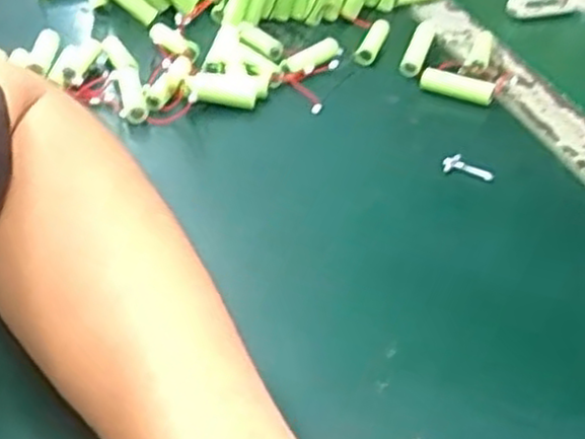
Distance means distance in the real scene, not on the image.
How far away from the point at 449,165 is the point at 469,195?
2.7 centimetres

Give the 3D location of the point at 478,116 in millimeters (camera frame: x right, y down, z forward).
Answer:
(128, -71, 508)

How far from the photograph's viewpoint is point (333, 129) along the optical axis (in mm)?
486

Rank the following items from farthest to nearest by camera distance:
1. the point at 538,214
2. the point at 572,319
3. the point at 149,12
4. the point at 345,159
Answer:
the point at 149,12 → the point at 345,159 → the point at 538,214 → the point at 572,319

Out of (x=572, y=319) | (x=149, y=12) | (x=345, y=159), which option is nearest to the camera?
(x=572, y=319)

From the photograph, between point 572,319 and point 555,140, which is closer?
point 572,319

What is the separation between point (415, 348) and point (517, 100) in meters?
0.254

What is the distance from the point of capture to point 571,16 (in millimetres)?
675

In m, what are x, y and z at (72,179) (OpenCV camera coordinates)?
(-0.088, -0.016, 0.294)

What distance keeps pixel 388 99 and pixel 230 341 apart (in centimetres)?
28.6

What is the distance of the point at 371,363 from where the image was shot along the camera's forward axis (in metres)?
0.324

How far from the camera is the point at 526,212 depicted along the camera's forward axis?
1.367ft

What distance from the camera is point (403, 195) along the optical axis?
0.424m

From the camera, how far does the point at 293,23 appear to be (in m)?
0.596

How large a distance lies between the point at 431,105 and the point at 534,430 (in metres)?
0.274

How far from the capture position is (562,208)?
16.57 inches

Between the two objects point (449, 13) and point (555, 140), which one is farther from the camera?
point (449, 13)

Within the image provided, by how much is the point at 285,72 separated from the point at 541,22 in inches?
11.22

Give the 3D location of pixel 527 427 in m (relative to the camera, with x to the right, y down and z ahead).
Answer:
(0.099, 0.088, 0.302)

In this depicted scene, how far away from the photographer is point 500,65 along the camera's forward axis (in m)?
0.562

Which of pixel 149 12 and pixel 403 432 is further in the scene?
pixel 149 12

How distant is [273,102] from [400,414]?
0.260 m

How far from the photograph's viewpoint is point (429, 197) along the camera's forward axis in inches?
16.67
